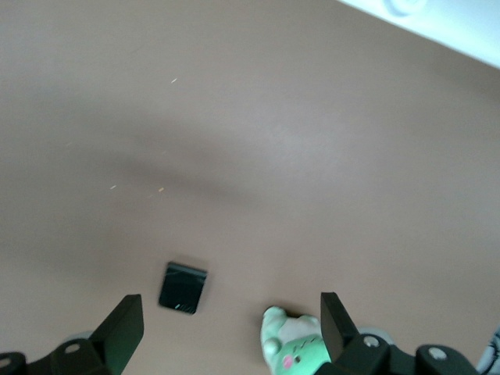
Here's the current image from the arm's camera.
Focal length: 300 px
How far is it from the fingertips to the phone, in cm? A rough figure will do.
around 41 cm
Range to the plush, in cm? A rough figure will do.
around 43 cm
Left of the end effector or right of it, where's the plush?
right
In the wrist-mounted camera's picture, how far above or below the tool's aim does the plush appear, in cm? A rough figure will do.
20 cm down
